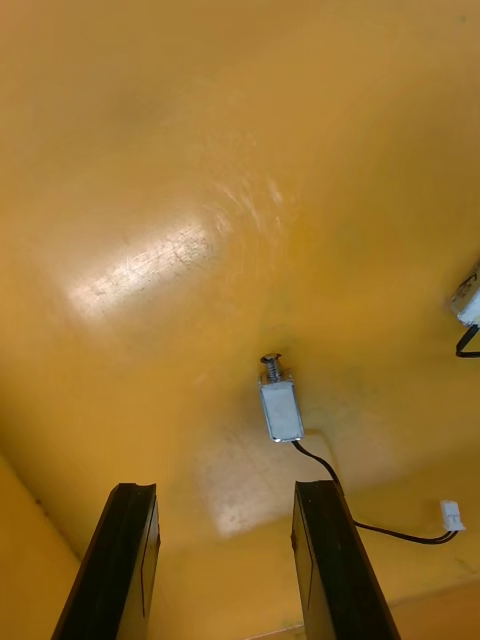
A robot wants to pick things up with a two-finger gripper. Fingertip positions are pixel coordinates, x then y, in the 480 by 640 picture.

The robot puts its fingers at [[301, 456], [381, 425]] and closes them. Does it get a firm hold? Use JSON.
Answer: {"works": false, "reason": "misses"}

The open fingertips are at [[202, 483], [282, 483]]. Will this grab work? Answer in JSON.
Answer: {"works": false, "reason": "misses"}

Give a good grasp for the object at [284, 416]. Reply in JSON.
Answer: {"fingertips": [[230, 394], [332, 389]]}

